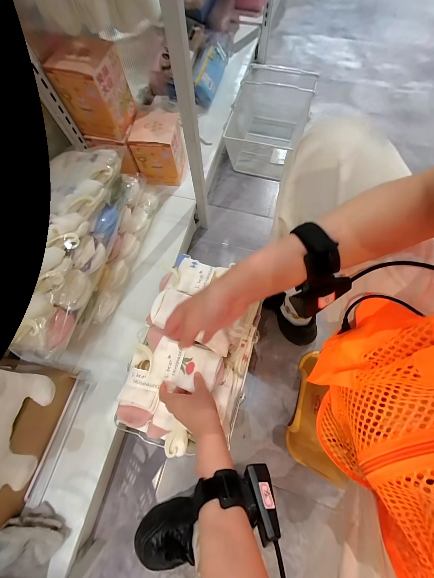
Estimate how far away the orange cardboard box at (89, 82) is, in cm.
53.2
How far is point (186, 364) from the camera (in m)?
0.415
